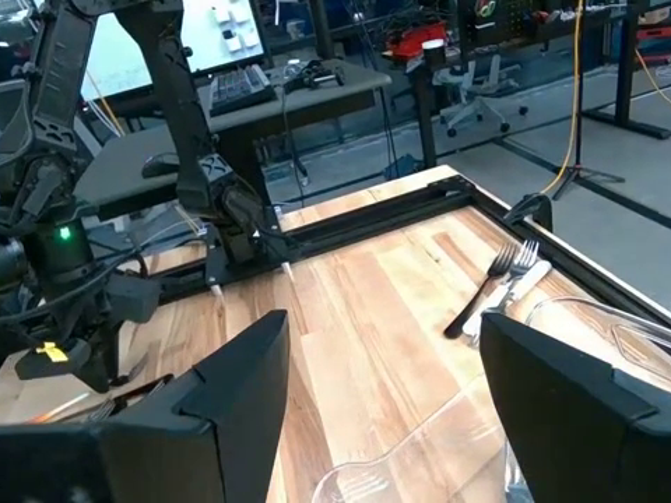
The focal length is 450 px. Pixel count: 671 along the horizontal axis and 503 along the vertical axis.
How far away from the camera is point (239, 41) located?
2.586 meters

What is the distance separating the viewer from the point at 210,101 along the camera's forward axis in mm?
1106

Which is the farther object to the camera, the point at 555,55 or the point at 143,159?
the point at 555,55

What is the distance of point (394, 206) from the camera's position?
0.752 m

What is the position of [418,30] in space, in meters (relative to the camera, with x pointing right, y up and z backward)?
(0.456, 1.210, -2.442)

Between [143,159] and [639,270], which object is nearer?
[143,159]

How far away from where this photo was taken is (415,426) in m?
0.399

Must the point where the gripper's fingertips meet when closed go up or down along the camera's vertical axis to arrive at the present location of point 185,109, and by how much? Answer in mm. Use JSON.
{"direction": "up", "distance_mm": 193}

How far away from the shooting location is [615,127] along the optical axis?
2951mm

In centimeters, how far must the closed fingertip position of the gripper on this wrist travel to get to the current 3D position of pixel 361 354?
39.6

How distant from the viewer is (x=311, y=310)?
582 mm

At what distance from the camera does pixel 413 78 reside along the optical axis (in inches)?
99.78

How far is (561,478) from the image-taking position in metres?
0.073

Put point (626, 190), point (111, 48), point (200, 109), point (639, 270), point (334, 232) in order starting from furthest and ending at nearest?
point (111, 48) → point (626, 190) → point (639, 270) → point (334, 232) → point (200, 109)

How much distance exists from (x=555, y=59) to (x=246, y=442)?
440.5cm

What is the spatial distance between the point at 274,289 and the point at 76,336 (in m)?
0.253

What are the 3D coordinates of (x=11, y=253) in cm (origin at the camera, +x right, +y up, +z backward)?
(-30.0, -0.2, -42.8)

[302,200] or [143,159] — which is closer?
[143,159]

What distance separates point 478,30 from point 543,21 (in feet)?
1.136

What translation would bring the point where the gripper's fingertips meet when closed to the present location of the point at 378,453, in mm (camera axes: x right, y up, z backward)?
(22, -155, -277)

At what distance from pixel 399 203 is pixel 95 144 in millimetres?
1638

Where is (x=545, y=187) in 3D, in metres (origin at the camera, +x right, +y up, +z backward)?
(1.175, 0.355, -2.471)

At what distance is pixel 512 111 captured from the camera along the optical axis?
11.707ft

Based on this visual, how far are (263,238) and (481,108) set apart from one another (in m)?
3.307

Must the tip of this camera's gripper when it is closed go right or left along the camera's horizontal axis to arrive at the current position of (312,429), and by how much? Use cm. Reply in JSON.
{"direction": "left", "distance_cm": 3.6}

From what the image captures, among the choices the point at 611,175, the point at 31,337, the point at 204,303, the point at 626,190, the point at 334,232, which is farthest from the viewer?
the point at 611,175

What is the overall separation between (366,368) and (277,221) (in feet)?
1.195
